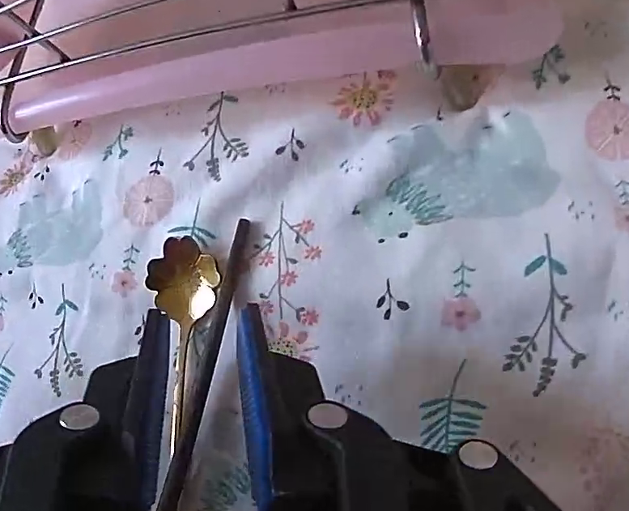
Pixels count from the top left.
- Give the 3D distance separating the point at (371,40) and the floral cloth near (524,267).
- 81 mm
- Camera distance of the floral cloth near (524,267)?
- 140 mm
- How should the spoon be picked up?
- Gently, by its thin handle.
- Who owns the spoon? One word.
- Unknown
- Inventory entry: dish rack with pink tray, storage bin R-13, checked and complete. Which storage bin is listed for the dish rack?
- The dish rack is listed under storage bin R-13.
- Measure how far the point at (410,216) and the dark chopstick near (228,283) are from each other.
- 62 mm
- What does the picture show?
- A gripper's two jaws are around a gold flower-shaped spoon and a thin dark stick on a floral-print cloth, with a wire rack and pink tray at the top.
